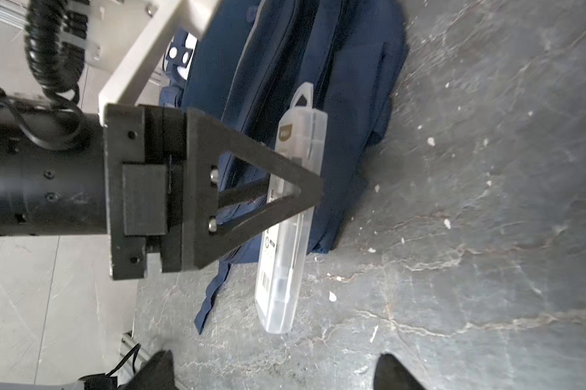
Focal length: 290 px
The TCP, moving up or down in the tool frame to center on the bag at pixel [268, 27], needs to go 4.1 inches up.
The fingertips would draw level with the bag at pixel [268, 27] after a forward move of 9.3 inches.
